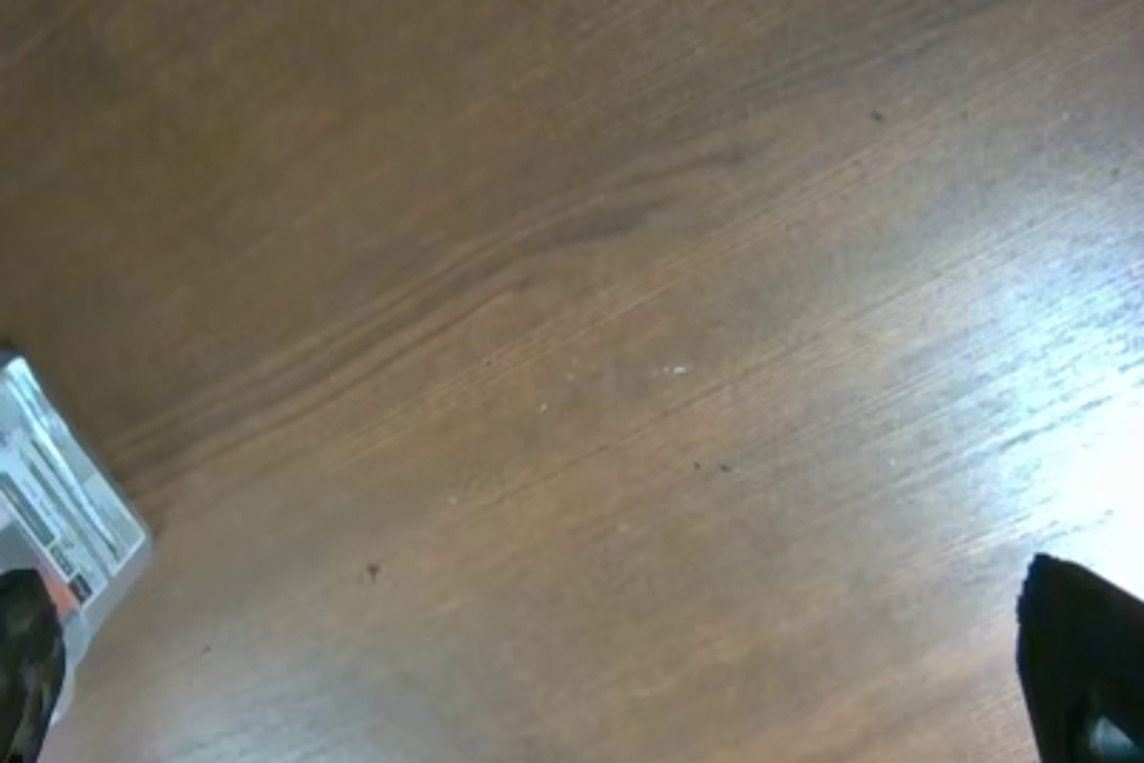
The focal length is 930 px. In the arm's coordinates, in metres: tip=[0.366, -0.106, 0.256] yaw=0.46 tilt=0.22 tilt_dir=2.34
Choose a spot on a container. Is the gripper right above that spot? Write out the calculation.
Container: pixel (9, 496)
Spot straight below the gripper: (555, 228)
Gap right in the picture ≈ -0.196 m
Gap up in the picture ≈ -0.095 m
Picture right, in the arm's axes = (cos(yaw), sin(yaw)) = (cos(0.46), sin(0.46)) = (0.896, 0.444)
Picture up, in the arm's axes = (-sin(yaw), cos(yaw)) = (-0.444, 0.896)
Move = gap right × picture right + gap up × picture up = -0.196 × (0.896, 0.444) + (-0.095) × (-0.444, 0.896) = (-0.133, -0.172) m
Goal = tip + move = (0.366, -0.106) + (-0.133, -0.172) = (0.233, -0.278) m
Length of the move = √((-0.133)² + (-0.172)²) = 0.217 m
Lined up (within 0.02 m)? 0.217 ≥ 0.02, so no
